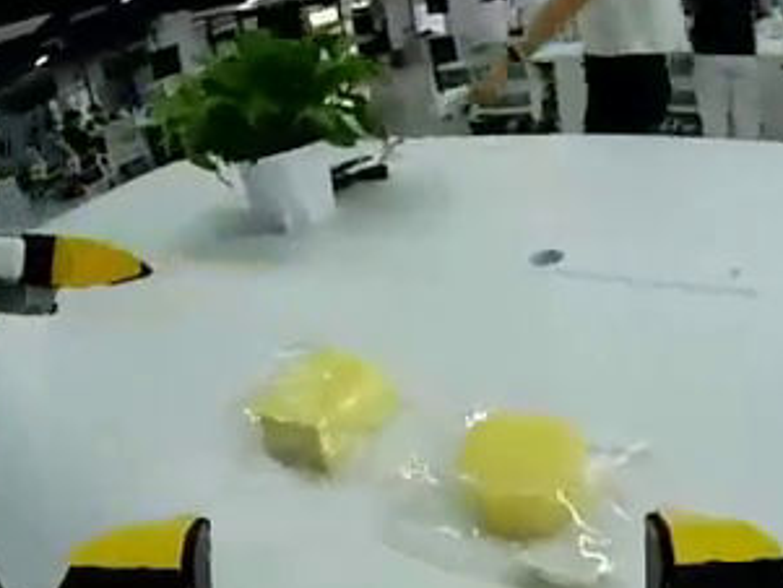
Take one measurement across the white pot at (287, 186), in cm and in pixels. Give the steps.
Physical span ≈ 13.7 cm
Edges: (248, 204), (328, 181)
Span in the image = √((328 − 248)² + (204 − 181)²) = 83 px
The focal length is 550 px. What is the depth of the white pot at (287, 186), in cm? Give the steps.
Distance = focal length × physical span ÷ span in the image = 550 × 13.7 ÷ 83 = 90.8 cm
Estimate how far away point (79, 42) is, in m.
4.84
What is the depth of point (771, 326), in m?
0.42
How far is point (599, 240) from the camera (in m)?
0.63
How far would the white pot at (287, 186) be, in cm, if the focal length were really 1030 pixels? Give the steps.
Distance = focal length × physical span ÷ span in the image = 1030 × 13.7 ÷ 83 = 170.0 cm
